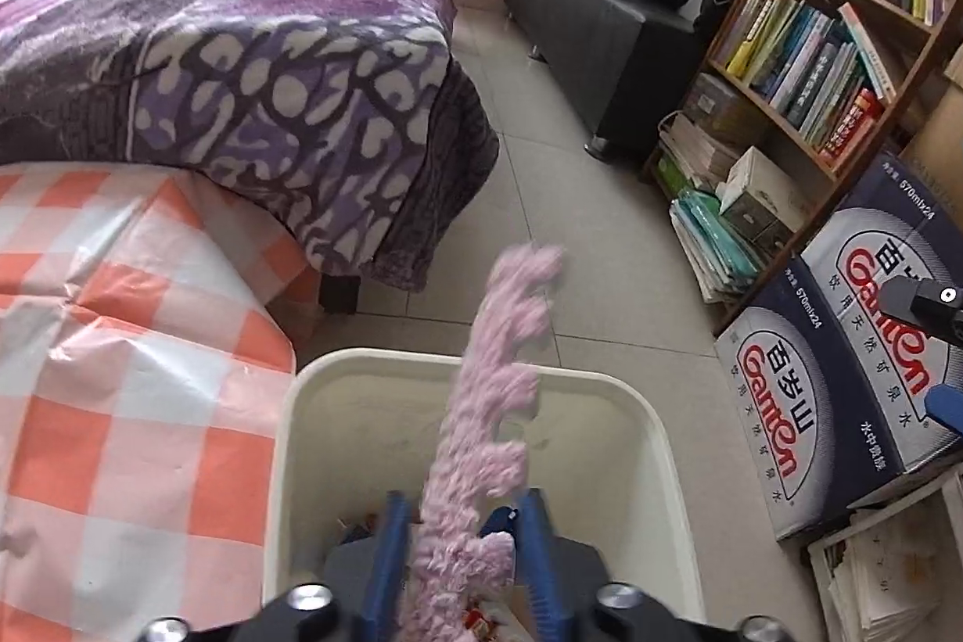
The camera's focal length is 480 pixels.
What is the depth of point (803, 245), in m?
0.580
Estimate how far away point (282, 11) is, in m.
0.332
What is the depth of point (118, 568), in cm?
16.5
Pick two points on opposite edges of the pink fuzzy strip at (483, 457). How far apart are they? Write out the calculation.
Physical size ≈ 2.4 cm
Edge pixels: (437, 450), (525, 464)
Apparent size = √((525 − 437)² + (464 − 450)²) = 89 px
